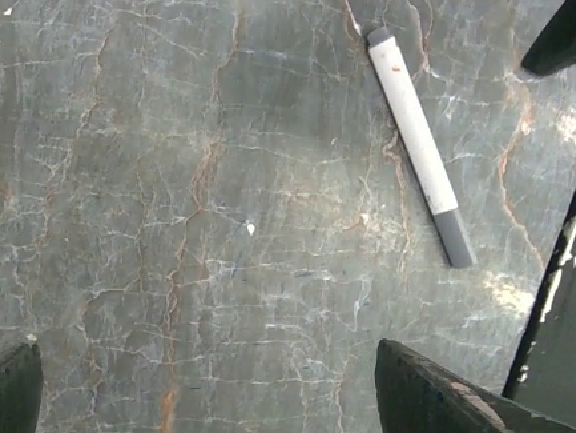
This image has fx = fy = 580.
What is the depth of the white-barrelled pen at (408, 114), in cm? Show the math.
Actual span ≈ 12.4 cm
Opposite edges: (376, 29), (466, 267)
Apparent span = √((466 - 376)² + (267 - 29)²) = 254 px
Depth = focal length · actual span / apparent span = 580 · 12.4 / 254 = 28.3 cm
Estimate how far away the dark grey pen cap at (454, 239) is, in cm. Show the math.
Actual span ≈ 2.9 cm
Opposite edges: (445, 212), (464, 266)
Apparent span = √((464 - 445)² + (266 - 212)²) = 57 px
Depth = focal length · actual span / apparent span = 580 · 2.9 / 57 = 29.5 cm
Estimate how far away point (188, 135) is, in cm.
25.4
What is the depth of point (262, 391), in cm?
26.6
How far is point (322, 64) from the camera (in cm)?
26.9
